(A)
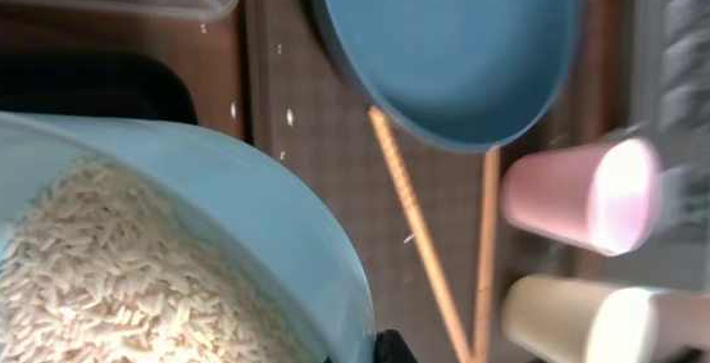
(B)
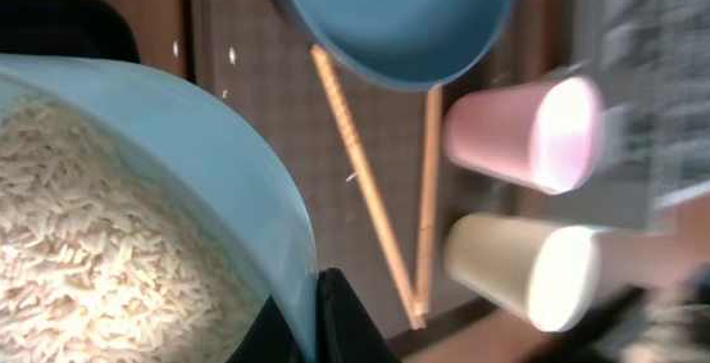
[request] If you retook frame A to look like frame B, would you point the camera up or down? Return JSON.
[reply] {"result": "down"}
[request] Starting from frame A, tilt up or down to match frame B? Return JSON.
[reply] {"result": "down"}
